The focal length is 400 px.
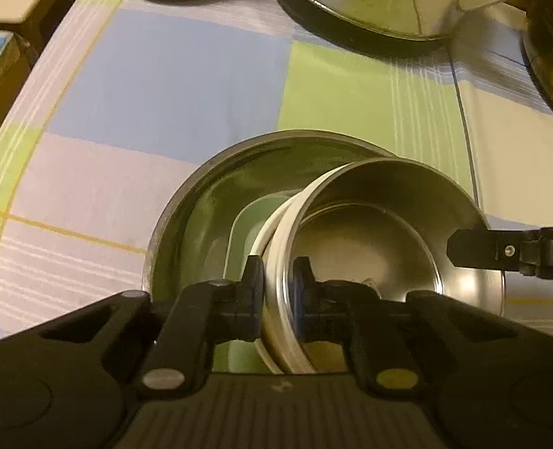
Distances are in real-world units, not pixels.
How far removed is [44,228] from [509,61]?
0.497 metres

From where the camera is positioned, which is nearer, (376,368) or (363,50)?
(376,368)

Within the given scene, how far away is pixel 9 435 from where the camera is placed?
44mm

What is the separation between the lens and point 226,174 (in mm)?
242

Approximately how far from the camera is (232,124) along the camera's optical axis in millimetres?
292

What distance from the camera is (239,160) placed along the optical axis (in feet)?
0.805

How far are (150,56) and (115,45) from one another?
1.41 inches

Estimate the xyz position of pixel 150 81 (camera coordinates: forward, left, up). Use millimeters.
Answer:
(293, 102, 112)

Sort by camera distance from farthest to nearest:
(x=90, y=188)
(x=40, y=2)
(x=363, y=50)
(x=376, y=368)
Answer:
(x=40, y=2) → (x=363, y=50) → (x=90, y=188) → (x=376, y=368)

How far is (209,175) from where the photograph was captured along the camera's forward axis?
9.29 inches

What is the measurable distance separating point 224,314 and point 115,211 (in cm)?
17.9

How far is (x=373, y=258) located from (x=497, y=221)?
17.7cm

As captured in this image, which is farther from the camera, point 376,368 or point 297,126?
point 297,126

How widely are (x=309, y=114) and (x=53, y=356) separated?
0.914 ft

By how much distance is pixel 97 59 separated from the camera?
0.292 meters

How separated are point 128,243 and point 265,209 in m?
0.091

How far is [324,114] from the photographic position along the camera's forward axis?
312 mm

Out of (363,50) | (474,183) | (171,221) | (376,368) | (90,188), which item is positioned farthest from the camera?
(363,50)

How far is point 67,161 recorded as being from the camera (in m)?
0.256

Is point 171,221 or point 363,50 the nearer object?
point 171,221

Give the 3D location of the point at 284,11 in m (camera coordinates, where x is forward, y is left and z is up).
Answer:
(0.350, -0.008, 0.207)

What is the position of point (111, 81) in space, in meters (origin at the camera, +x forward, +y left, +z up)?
(0.286, 0.134, 0.112)

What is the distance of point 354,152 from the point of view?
264 mm
